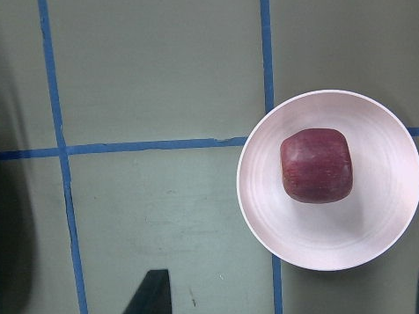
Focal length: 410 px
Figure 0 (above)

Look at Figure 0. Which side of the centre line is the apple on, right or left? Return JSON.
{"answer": "right"}
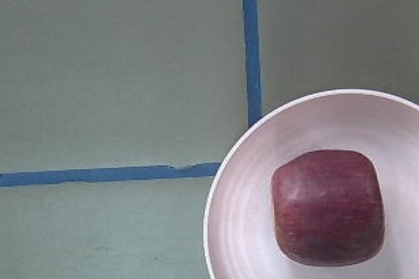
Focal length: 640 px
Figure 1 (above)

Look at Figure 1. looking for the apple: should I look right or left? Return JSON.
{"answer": "right"}
